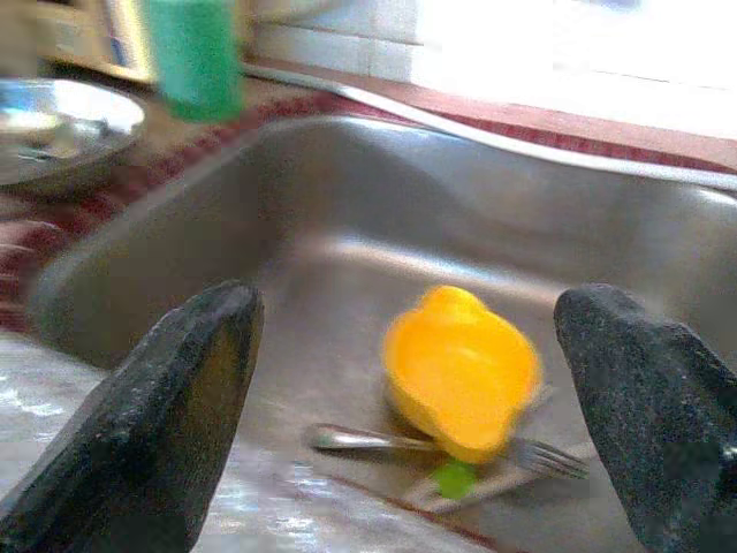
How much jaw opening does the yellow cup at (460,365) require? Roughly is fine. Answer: About 11 centimetres.
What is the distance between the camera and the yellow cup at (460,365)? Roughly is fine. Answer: About 34 centimetres.
